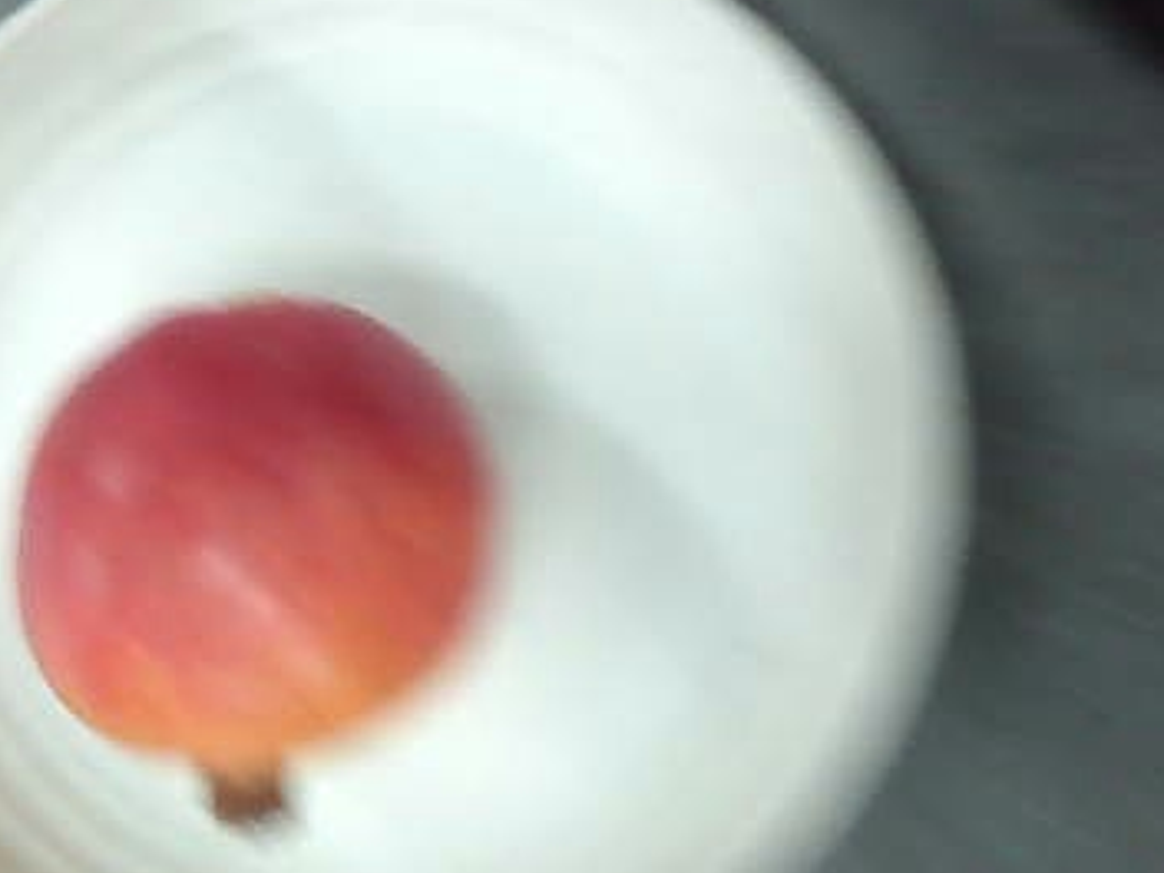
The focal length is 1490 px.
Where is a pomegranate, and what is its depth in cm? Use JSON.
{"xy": [256, 494], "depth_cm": 21.3}
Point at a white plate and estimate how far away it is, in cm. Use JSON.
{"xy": [461, 120], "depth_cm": 25.7}
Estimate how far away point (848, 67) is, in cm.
26.0
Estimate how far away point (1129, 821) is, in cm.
26.6
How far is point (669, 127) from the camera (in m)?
0.25
